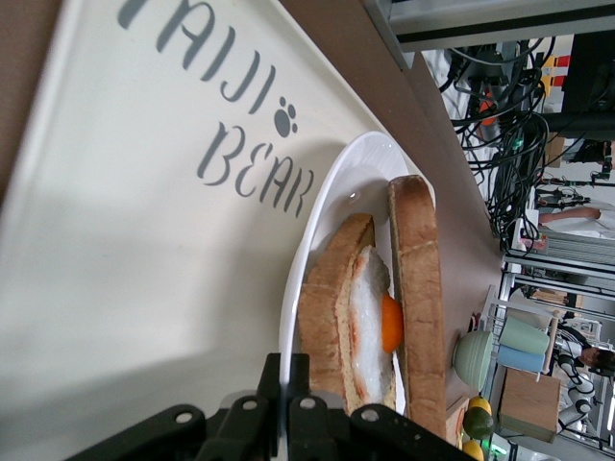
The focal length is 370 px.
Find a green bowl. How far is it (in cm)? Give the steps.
Position in the image: (473, 348)
Edge pixels: (466, 383), (477, 330)
Span in pixels = √((477 - 466)² + (383 - 330)²) = 54 px
Physical span ≈ 10.4 cm
Depth = focal length × physical span / span in pixels = 370 × 10.4 / 54 = 71.3 cm
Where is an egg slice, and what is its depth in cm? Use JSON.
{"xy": [372, 364], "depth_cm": 19.2}
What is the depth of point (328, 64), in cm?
20.0
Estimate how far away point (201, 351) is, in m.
0.167
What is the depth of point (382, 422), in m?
0.106
